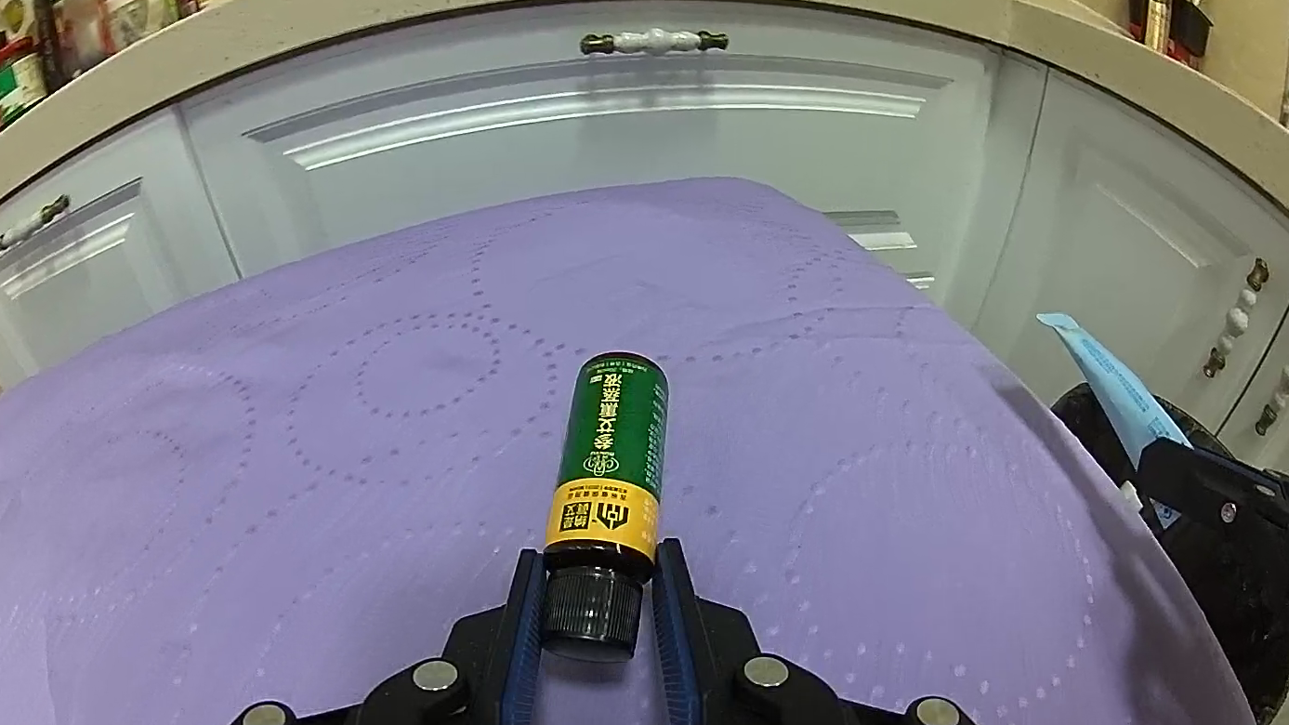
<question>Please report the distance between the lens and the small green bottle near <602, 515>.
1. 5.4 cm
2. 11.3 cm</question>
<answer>2</answer>
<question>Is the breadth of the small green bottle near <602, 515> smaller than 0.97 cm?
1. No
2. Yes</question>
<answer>1</answer>
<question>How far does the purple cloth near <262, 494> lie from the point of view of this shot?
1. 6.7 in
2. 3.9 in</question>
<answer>1</answer>
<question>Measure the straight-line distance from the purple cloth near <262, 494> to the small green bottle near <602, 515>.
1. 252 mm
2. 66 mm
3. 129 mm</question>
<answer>3</answer>
